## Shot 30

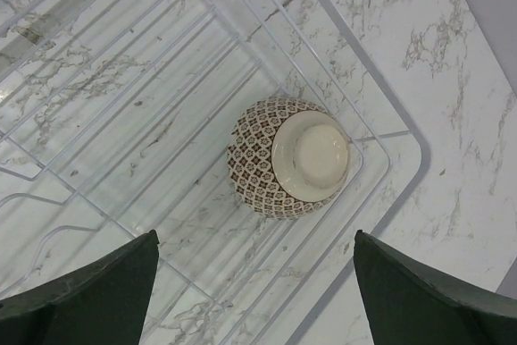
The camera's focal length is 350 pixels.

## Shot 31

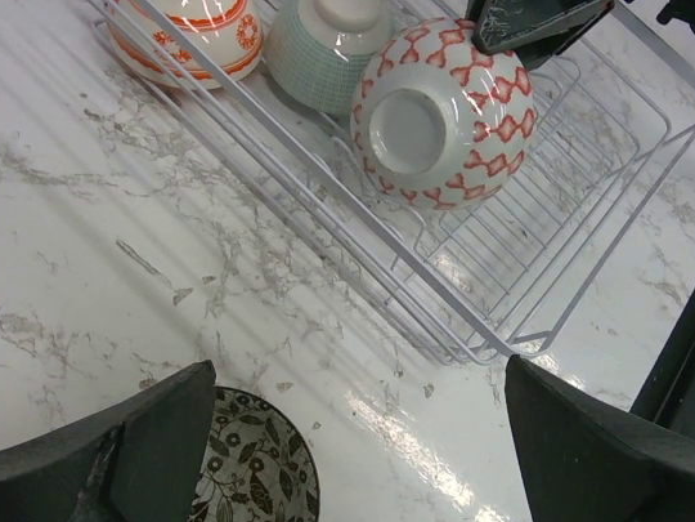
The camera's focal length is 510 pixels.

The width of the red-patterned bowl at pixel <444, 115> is 11.6 cm.
